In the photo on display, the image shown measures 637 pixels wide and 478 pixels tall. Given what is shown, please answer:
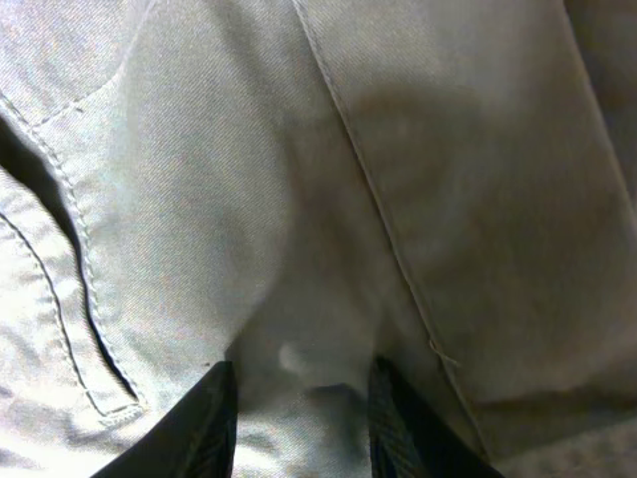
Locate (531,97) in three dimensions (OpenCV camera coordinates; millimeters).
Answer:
(40, -27, 82)

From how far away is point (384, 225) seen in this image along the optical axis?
8.9 centimetres

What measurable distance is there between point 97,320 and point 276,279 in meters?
0.045

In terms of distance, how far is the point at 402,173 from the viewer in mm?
87

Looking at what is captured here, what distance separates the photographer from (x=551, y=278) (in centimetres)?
8.6

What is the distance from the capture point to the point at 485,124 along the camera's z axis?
8.4 centimetres

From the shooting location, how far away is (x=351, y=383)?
94 millimetres

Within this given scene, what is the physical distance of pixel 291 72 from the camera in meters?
0.085

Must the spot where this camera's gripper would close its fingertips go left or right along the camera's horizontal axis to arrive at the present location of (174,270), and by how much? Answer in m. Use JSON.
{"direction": "left", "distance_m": 0.028}

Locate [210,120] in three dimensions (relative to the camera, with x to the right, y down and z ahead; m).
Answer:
(-0.022, -0.024, 0.087)

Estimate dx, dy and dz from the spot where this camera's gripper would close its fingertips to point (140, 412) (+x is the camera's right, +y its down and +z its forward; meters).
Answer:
(-0.040, 0.008, 0.008)

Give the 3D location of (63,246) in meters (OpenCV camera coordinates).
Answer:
(-0.060, 0.002, 0.099)

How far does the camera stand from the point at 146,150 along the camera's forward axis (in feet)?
0.298

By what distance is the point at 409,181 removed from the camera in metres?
0.087

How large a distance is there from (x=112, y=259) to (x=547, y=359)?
0.095 m

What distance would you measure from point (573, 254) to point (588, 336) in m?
0.016

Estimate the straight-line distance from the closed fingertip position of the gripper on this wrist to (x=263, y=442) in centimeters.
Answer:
1.5

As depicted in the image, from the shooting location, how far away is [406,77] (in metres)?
0.084

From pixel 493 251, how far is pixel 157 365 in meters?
0.077

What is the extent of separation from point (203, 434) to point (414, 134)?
0.215ft
